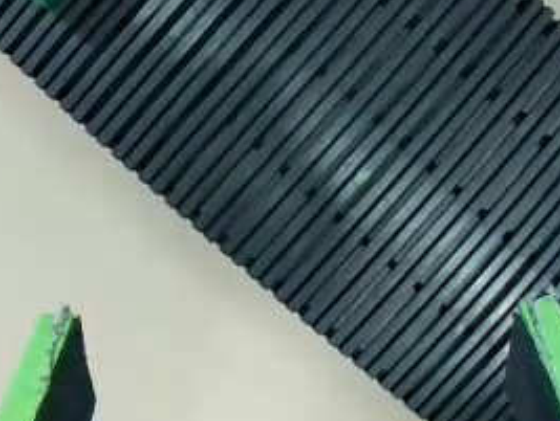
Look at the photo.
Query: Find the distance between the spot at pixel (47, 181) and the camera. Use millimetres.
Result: Depth: 343 mm.
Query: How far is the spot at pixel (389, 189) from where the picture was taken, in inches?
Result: Its depth is about 13.0 in.
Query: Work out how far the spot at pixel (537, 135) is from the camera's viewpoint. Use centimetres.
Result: Roughly 32.4 cm.
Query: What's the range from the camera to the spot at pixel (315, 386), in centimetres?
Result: It's 35.1 cm away.
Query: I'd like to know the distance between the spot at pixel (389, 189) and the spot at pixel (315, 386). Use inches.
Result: approx 3.9 in
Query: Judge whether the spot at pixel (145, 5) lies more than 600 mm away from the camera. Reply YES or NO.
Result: NO
